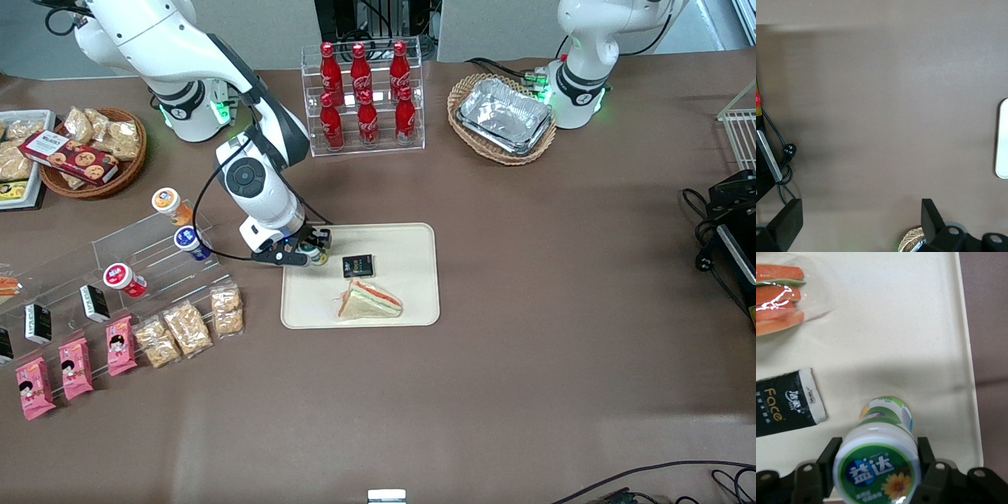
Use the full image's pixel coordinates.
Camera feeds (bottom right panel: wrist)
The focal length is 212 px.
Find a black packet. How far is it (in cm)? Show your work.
Position in the image: (779, 402)
Endpoints: (773, 377), (787, 430)
Size in pixels = sqrt((787 - 773)^2 + (430 - 377)^2) = 55 px
Actual size ≈ 5.2 cm
Depth = focal length * actual size / size in pixels = 212 * 5.2 / 55 = 20.0 cm
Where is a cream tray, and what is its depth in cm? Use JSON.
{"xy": [897, 339], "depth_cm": 19.8}
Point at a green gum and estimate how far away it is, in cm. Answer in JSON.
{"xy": [877, 465], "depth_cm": 12.6}
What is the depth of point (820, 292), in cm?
19.8
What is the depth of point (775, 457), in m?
0.239
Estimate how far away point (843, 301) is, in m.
0.198
